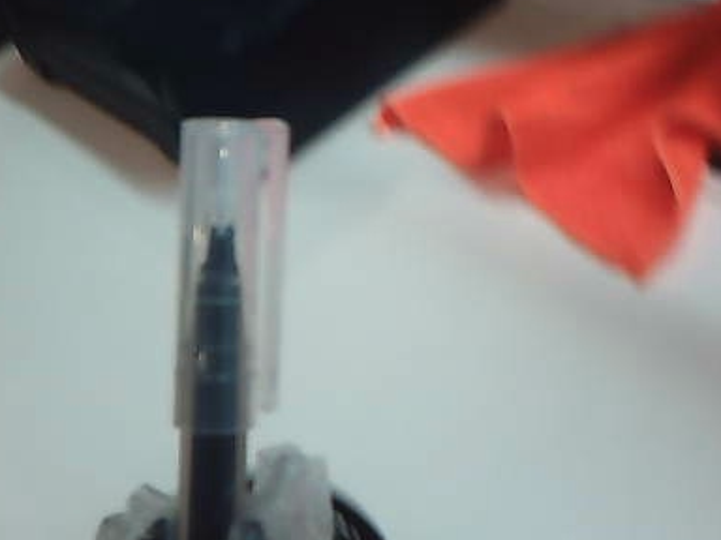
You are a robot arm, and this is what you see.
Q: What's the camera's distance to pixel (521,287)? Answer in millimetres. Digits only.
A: 415
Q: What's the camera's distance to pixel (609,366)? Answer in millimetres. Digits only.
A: 372
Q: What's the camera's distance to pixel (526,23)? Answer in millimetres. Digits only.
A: 586
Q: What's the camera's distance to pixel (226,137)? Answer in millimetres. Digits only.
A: 100
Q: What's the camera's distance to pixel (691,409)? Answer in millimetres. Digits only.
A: 349
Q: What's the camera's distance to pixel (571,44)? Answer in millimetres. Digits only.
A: 552
